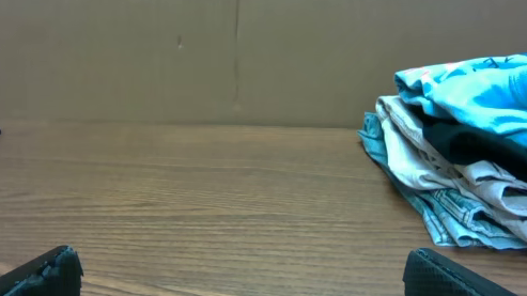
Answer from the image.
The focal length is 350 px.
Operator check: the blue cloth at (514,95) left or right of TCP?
right
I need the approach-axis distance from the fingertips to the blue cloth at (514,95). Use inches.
8.9
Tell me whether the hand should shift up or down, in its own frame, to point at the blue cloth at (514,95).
down
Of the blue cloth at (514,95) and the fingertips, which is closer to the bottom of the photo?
the fingertips
